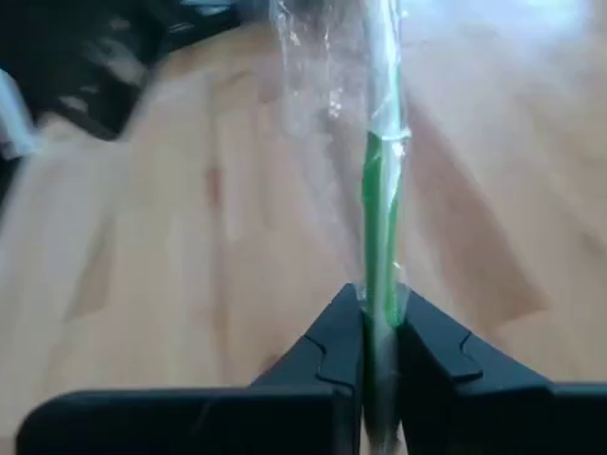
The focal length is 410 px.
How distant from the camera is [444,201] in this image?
0.26 metres

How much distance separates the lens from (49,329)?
1.015 feet

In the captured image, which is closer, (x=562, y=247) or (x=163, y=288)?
(x=562, y=247)

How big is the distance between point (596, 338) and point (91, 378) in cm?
29.2

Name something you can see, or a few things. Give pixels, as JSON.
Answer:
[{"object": "clear wrapper", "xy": [377, 151]}]

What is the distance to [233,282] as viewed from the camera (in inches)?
11.02

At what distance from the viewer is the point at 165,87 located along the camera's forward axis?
0.48 metres

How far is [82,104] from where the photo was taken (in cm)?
14.2

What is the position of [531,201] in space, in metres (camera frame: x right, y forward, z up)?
(0.141, 0.240, 0.016)

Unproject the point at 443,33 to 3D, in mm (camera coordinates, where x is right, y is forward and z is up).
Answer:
(132, 373, 183)

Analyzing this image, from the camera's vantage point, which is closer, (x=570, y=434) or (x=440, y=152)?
(x=570, y=434)

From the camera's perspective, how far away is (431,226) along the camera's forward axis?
253mm

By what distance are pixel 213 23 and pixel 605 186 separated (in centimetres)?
46.0

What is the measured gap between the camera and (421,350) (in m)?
0.07

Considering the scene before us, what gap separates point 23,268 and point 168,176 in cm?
14.1

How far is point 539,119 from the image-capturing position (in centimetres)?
27.6

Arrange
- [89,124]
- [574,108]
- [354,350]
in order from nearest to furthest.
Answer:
[354,350] < [89,124] < [574,108]
